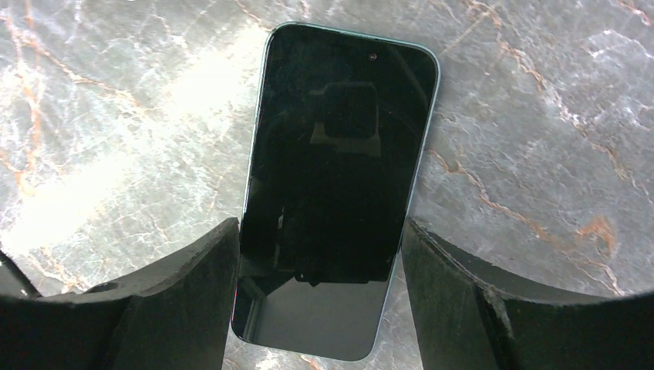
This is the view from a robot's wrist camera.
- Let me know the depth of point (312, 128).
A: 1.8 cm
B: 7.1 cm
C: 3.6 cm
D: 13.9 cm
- D
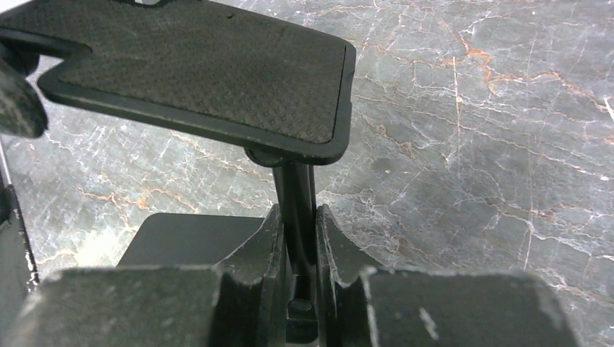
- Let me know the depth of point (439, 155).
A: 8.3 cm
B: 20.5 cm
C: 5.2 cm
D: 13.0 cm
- B
